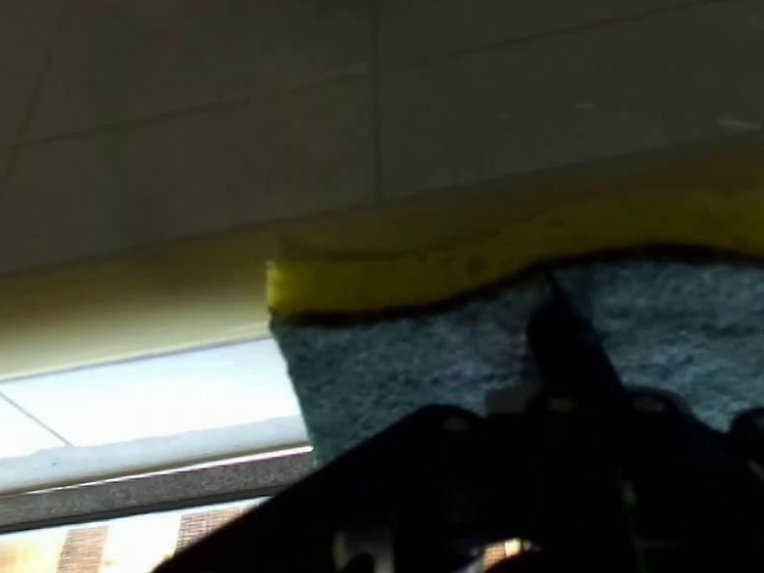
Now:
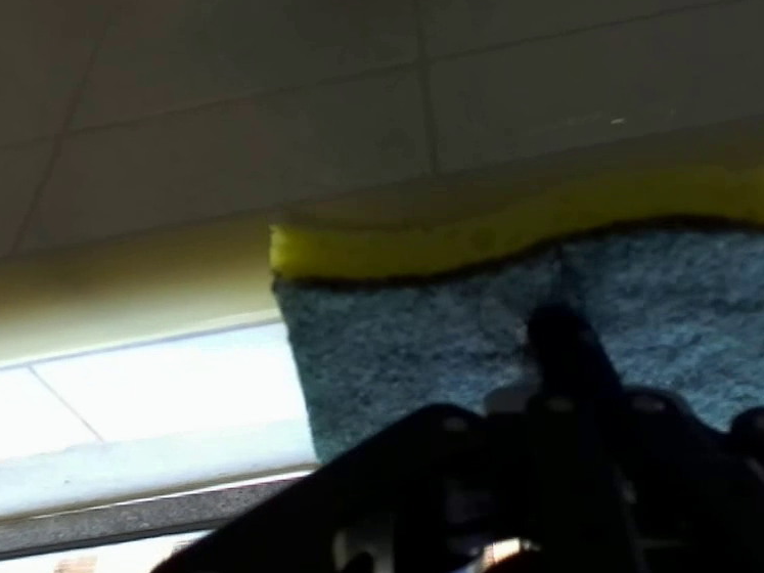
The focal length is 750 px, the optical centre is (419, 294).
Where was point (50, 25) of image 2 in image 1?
[8, 18]
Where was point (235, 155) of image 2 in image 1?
[186, 172]
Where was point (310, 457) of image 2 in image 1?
[295, 438]
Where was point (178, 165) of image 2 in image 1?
[129, 182]
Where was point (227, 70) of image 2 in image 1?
[182, 75]
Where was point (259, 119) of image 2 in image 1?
[210, 132]
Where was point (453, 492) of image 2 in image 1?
on the gripper
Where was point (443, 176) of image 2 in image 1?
[387, 201]
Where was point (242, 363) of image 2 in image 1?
[199, 379]
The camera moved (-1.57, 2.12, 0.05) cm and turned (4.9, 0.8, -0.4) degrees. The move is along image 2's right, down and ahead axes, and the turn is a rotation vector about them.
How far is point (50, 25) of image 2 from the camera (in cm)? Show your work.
In image 1: (8, 18)
Lens distortion: small
Without the rotation = (8, 18) rotated by (-4.9, -0.8, 0.4) degrees = (7, 84)
Shift in y = 84 - 25 = 59 px
Pixels from centre = 84 - 294 = -210 px
Depth = (focal length * move down - pixels from centre * move ahead) / shift = (750 * 2.12 - (-210) * 0.05) / 59 = (1590 - (-10.5)) / 59 = 1600.5 / 59 = 27.1 cm
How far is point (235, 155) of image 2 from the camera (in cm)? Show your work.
In image 1: (186, 172)
Lens distortion: small
Without the rotation = (186, 172) rotated by (-4.9, -0.8, 0.4) degrees = (178, 235)
Shift in y = 235 - 155 = 80 px
Pixels from centre = 235 - 294 = -59 px
Depth = (focal length * move down - pixels from centre * move ahead) / shift = (750 * 2.12 - (-59) * 0.05) / 80 = (1590 - (-2.95)) / 80 = 1592.95 / 80 = 19.9 cm
